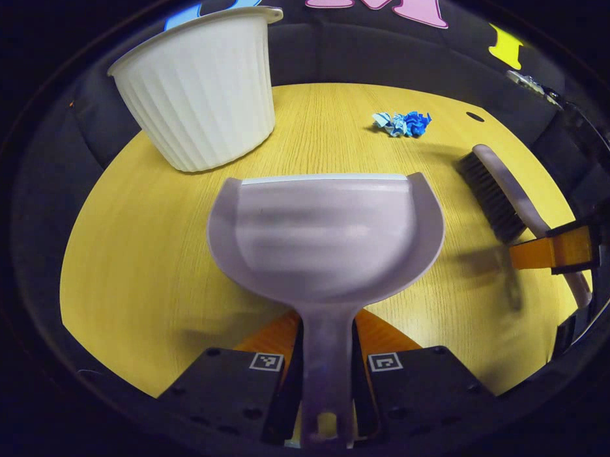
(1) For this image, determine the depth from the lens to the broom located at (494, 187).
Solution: ~14.7 cm
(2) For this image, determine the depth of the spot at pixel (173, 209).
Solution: ~18.0 cm
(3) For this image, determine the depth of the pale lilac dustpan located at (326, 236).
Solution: ~15.1 cm
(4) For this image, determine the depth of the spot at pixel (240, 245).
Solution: ~15.3 cm
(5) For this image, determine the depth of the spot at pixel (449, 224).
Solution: ~15.1 cm
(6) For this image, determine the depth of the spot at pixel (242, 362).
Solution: ~6.5 cm
